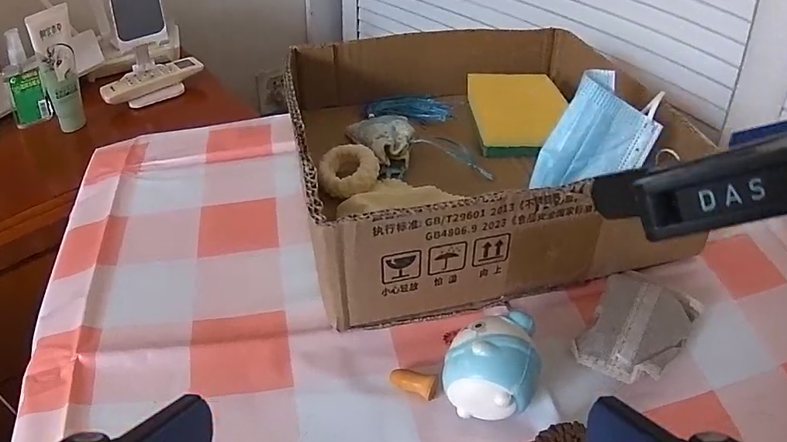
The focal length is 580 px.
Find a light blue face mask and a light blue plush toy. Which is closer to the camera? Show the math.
Light blue face mask: at (602, 133), depth ≈ 33.4 cm
Light blue plush toy: at (490, 371), depth ≈ 24.4 cm
Compare the depths: 24.4 < 33.4
Closer to the camera: light blue plush toy
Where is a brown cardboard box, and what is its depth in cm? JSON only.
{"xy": [507, 242], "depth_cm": 29.2}
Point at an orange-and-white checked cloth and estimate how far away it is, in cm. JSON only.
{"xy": [184, 273], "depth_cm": 34.0}
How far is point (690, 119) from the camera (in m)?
0.543
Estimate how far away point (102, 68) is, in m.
0.697
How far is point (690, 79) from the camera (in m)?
0.523
